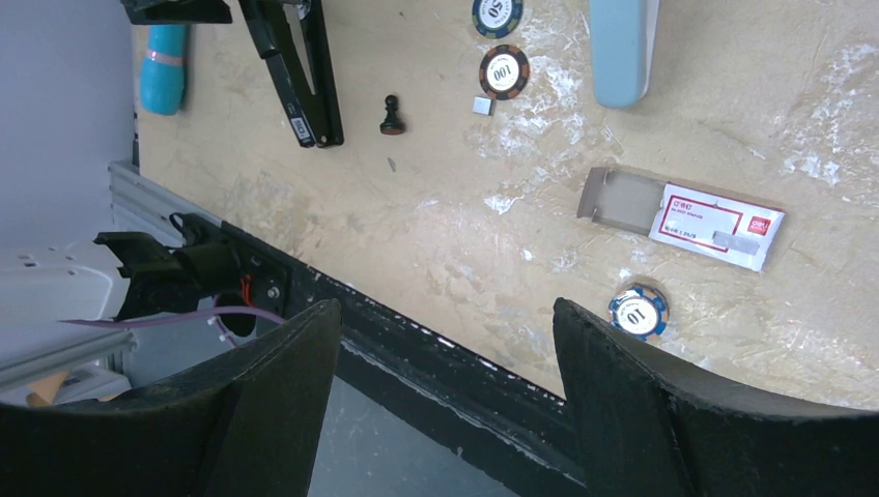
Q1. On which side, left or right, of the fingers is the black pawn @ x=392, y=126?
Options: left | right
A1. left

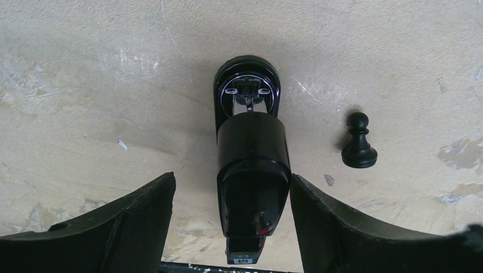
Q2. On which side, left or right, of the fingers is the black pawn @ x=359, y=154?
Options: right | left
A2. right

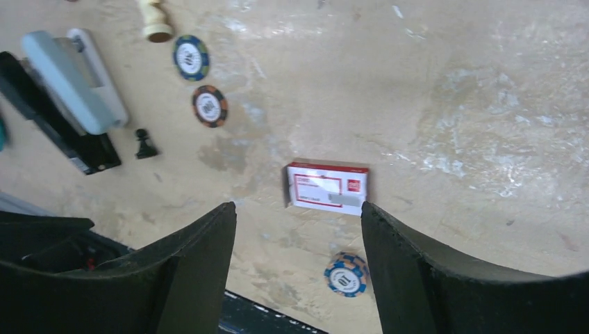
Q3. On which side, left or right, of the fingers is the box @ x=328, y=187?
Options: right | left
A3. right

